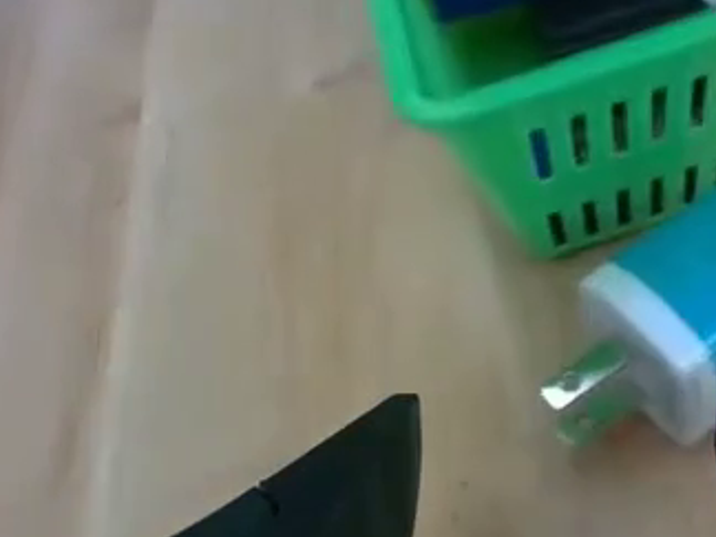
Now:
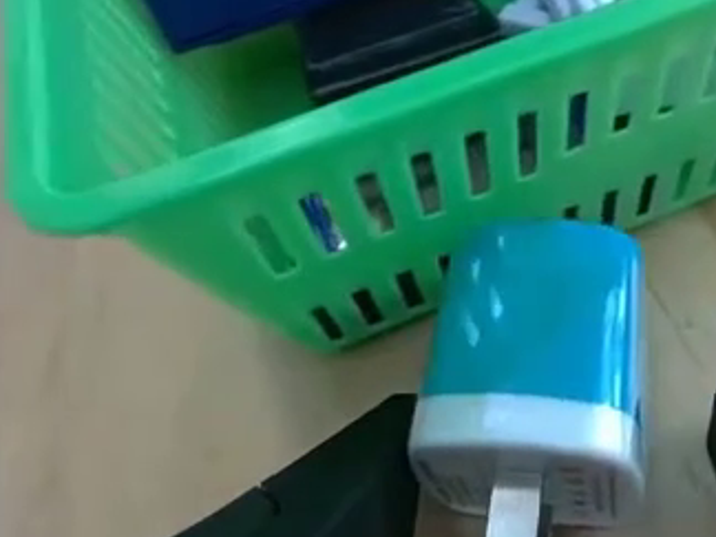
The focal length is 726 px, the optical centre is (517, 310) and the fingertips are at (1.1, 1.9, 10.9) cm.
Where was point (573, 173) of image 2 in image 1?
out of view
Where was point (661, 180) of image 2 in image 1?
out of view
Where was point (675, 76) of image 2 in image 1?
out of view
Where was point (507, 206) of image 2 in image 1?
[714, 139]
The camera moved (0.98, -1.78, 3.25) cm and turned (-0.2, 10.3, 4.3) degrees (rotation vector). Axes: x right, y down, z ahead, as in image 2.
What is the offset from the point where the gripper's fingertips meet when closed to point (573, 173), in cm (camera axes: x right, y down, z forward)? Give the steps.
In image 1: out of view, so can't triangulate
Depth: about 10.2 cm
Right of the camera = (x - centre x) * depth / focal length = (573 - 517) * 10.2 / 726 = 0.8 cm
Down from the camera = (y - centre y) * depth / focal length = (173 - 310) * 10.2 / 726 = -1.9 cm
Offset = (right, down, depth) - fingertips = (0.8, -1.9, 10.2) - (1.1, 1.9, 10.9) = (-0.3, -3.8, -0.7) cm
Between the fingers? no
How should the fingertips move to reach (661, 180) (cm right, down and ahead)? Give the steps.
In image 1: out of view, so can't triangulate
Depth: about 11.5 cm
Right of the camera = (x - centre x) * depth / focal length = (661 - 517) * 11.5 / 726 = 2.3 cm
Down from the camera = (y - centre y) * depth / focal length = (180 - 310) * 11.5 / 726 = -2.1 cm
Offset = (right, down, depth) - fingertips = (2.3, -2.1, 11.5) - (1.1, 1.9, 10.9) = (1.2, -4.0, 0.6) cm
Between the fingers? no
